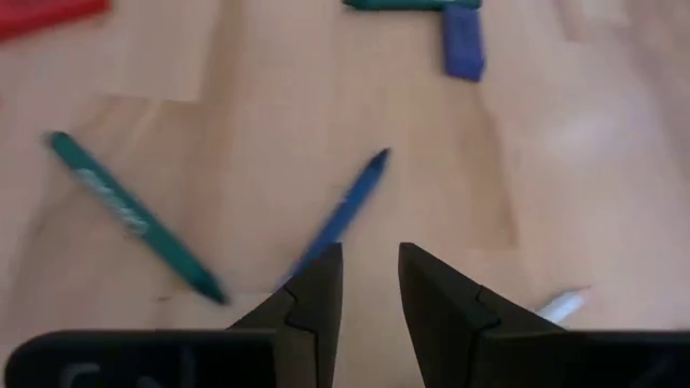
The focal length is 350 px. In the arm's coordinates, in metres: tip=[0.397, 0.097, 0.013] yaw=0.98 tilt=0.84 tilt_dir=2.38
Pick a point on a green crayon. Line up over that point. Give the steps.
Green crayon: pixel (136, 216)
Where the gripper would land: (358, 274)
Gap right in the image: about -0.079 m
Gap up in the image: about 0.015 m
Image right, in the arm's axes = (cos(yaw), sin(yaw)) = (cos(0.98), sin(0.98)) = (0.557, 0.830)
Image up, in the arm's axes = (-sin(yaw), cos(yaw)) = (-0.830, 0.557)
Move = gap right * image right + gap up * image up = -0.079 * (0.557, 0.830) + 0.015 * (-0.830, 0.557) = (-0.056, -0.057) m
Goal = tip + move = (0.397, 0.097) + (-0.056, -0.057) = (0.341, 0.040) m
Distance to move = sqrt((-0.056)^2 + (-0.057)^2) = 0.080 m
Already lined up (within 0.02 m)? 0.080 >= 0.02, so no
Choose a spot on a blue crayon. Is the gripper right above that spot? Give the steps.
Blue crayon: pixel (340, 216)
Where the gripper would land: (358, 274)
Gap right in the image: about -0.008 m
Gap up in the image: about 0.020 m
Image right, in the arm's axes = (cos(yaw), sin(yaw)) = (cos(0.98), sin(0.98)) = (0.557, 0.830)
Image up, in the arm's axes = (-sin(yaw), cos(yaw)) = (-0.830, 0.557)
Move = gap right * image right + gap up * image up = -0.008 * (0.557, 0.830) + 0.020 * (-0.830, 0.557) = (-0.021, 0.005) m
Goal = tip + move = (0.397, 0.097) + (-0.021, 0.005) = (0.376, 0.102) m
Distance to move = sqrt((-0.021)^2 + 0.005^2) = 0.022 m
Lined up (within 0.02 m)? 0.022 >= 0.02, so no
